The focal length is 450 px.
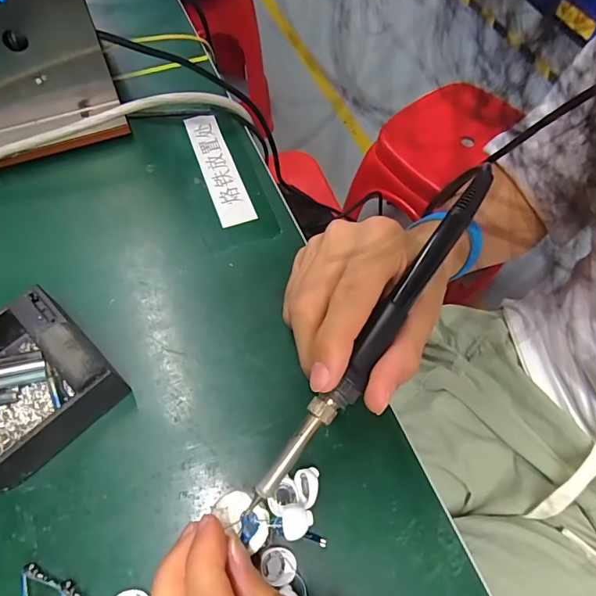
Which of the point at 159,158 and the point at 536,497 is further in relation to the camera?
the point at 536,497

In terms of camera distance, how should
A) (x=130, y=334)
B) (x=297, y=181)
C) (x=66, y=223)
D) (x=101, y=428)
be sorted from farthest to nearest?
1. (x=297, y=181)
2. (x=66, y=223)
3. (x=130, y=334)
4. (x=101, y=428)

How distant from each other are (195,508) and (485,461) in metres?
0.290

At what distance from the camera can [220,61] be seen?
1412 mm

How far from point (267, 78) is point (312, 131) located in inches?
10.23

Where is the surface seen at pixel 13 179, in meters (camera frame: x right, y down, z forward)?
(-0.214, -0.089, 0.324)

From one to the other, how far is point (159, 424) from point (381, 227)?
159 mm

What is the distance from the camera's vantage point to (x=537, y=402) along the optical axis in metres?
0.408

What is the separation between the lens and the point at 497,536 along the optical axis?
370mm

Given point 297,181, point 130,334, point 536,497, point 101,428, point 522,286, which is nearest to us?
point 101,428

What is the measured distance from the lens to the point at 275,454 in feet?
0.791

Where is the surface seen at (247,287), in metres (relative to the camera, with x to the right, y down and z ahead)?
(-0.033, -0.007, 0.289)

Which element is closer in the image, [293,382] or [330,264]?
[330,264]

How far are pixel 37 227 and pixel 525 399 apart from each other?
1.403 ft

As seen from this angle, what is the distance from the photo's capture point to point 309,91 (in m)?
1.498

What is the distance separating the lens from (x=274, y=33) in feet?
4.312

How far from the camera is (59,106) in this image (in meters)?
0.332

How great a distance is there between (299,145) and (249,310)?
4.606 feet

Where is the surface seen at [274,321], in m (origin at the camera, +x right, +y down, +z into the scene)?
(-0.015, 0.015, 0.277)

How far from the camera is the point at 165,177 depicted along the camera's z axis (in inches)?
13.03

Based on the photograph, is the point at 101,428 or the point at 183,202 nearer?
the point at 101,428

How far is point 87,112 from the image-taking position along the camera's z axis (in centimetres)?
33.9

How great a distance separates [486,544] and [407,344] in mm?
241
